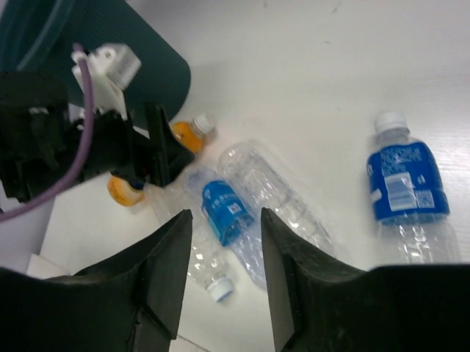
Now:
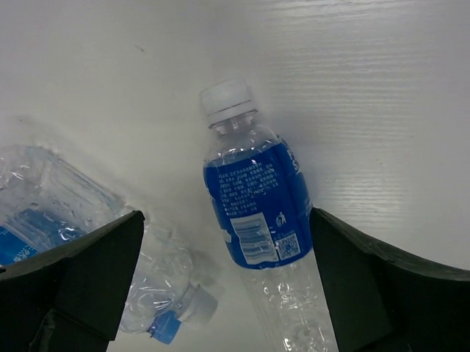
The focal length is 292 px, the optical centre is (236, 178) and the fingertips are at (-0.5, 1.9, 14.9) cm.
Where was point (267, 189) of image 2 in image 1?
[414, 161]
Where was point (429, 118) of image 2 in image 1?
out of view
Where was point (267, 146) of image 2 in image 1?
[416, 142]
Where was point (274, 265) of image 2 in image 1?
[412, 212]
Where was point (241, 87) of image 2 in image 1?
[401, 117]
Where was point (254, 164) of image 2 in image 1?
[406, 148]
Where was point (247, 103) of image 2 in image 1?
[403, 124]
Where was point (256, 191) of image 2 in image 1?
[406, 160]
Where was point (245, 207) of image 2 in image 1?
[397, 168]
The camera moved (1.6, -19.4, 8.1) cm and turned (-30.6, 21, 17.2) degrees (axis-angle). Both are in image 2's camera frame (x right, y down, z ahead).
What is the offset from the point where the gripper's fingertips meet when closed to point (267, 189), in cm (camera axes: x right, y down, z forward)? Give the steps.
In image 1: (414, 161)
Lens distortion: small
Corrected for the turn = (414, 161) rotated by (30.6, -21, -17.2) degrees = (274, -46)
Shift in y = -46 - 189 = -235 px
Pixels from centre = -46 - 178 = -224 px
Depth = (focal length * move down - pixels from centre * move ahead) / shift = (292 * (-19.4) - (-224) * 8.1) / (-235) = (-5664.8 - (-1814.4)) / (-235) = -3850.4 / (-235) = 16.4 cm
Right of the camera = (x - centre x) * depth / focal length = (267 - 236) * 16.4 / 292 = 1.7 cm
Down from the camera = (y - centre y) * depth / focal length = (189 - 178) * 16.4 / 292 = 0.6 cm
Offset = (right, down, depth) - fingertips = (1.7, 0.6, 16.4) - (-0.5, 1.9, 14.9) = (2.2, -1.3, 1.5) cm
Would the fingertips close on that exact spot? no
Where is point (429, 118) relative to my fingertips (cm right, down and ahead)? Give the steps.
In image 1: out of view, so can't triangulate
Estimated depth ≈ 18.7 cm
Right of the camera ≈ 12.6 cm
Down from the camera ≈ -3.9 cm
Offset = (right, down, depth) - fingertips = (12.6, -3.9, 18.7) - (-0.5, 1.9, 14.9) = (13.1, -5.8, 3.8) cm
Would the fingertips close on that exact spot? no
